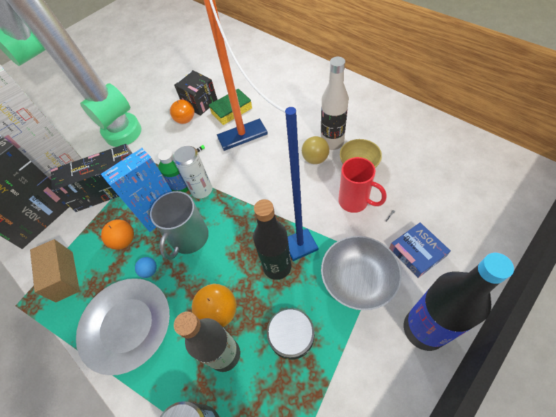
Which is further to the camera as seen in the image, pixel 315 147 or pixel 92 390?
pixel 92 390

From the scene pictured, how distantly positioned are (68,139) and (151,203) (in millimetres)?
436

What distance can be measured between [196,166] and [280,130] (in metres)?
0.285

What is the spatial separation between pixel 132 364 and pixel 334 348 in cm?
36.7

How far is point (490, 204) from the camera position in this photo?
762 millimetres

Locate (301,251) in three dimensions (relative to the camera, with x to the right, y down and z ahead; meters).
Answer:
(0.048, 0.089, 0.723)

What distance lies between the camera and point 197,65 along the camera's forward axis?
3.628 feet

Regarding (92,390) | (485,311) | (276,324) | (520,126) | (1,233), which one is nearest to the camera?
(485,311)

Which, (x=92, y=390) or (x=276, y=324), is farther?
(x=92, y=390)

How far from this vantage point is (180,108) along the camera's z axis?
0.925 m

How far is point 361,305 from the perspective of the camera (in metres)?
0.653

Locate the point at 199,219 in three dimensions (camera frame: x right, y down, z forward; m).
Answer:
(-0.161, 0.022, 0.716)

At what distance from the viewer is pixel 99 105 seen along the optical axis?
0.848 meters

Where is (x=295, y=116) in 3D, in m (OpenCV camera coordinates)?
(0.021, -0.112, 0.427)

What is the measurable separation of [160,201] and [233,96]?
0.963ft

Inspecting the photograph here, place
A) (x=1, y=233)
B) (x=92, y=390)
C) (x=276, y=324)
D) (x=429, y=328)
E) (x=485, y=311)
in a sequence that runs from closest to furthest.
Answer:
(x=485, y=311) < (x=429, y=328) < (x=276, y=324) < (x=1, y=233) < (x=92, y=390)

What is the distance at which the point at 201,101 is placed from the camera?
0.960m

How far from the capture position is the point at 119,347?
26.18 inches

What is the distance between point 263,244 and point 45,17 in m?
0.651

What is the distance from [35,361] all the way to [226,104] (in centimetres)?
124.1

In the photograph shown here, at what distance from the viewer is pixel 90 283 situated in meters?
0.744

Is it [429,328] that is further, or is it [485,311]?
[429,328]

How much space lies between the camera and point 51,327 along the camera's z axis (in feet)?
2.298
